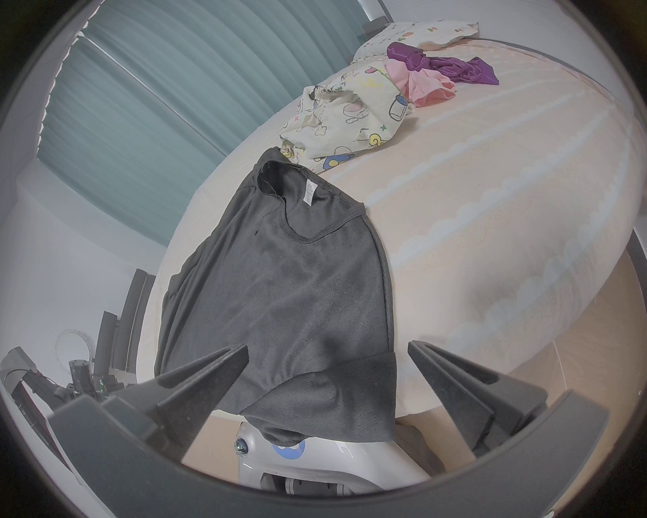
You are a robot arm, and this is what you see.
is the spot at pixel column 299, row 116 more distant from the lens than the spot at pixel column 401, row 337 yes
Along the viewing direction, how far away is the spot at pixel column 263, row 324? 179 millimetres
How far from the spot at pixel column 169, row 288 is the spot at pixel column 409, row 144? 692 millimetres
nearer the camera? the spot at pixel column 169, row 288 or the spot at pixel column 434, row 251 the spot at pixel column 434, row 251
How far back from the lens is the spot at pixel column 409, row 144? 185 millimetres
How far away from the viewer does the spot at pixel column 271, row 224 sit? 252 millimetres
